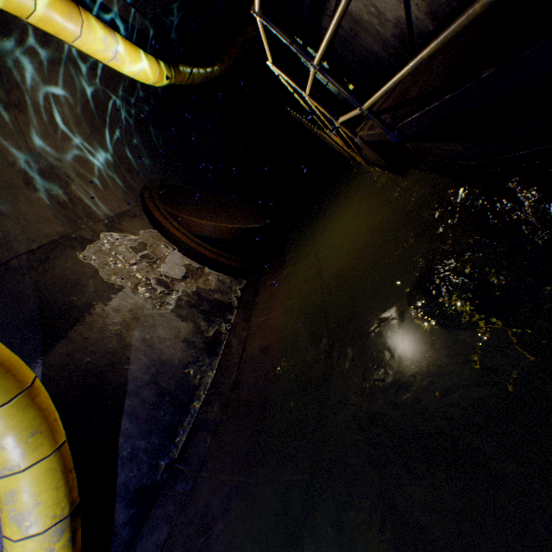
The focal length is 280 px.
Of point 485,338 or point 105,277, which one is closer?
point 485,338

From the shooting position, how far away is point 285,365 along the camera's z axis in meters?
3.19

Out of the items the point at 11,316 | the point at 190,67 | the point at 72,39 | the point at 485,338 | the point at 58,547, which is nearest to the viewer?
the point at 485,338

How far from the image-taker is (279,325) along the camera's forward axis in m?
4.02

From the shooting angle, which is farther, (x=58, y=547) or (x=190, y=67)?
(x=190, y=67)

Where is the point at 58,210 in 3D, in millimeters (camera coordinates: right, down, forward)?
(-2876, -871, 3645)

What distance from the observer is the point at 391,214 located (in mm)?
3578

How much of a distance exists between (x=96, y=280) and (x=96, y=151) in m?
2.62

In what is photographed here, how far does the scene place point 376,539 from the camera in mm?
1477

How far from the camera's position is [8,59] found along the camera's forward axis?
126 inches

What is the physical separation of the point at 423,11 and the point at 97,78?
4.87m

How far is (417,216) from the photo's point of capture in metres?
3.00

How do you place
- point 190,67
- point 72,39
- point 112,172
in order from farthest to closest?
1. point 190,67
2. point 112,172
3. point 72,39

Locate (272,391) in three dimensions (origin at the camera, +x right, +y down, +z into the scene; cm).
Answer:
(-3, 126, 303)

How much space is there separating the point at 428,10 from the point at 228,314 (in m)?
4.61

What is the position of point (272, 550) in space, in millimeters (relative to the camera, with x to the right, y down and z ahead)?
(-26, 1846, 1854)

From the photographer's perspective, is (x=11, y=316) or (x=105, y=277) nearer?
(x=11, y=316)

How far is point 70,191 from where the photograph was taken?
3.94m

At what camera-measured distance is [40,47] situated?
11.6ft

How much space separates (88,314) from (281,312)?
8.20ft

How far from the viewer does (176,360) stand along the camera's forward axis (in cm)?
335

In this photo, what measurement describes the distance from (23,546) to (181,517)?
1.14m

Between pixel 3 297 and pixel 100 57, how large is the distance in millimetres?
3091
